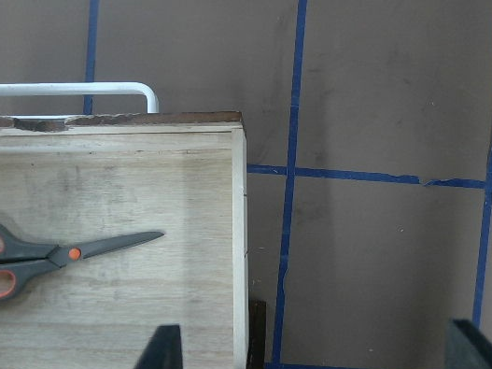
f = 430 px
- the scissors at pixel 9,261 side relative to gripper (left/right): left
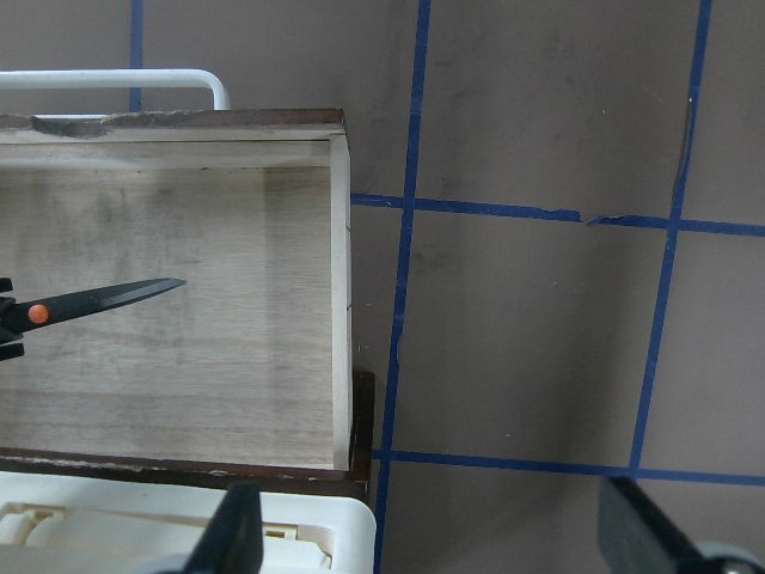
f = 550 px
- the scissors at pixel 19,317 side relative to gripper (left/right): left
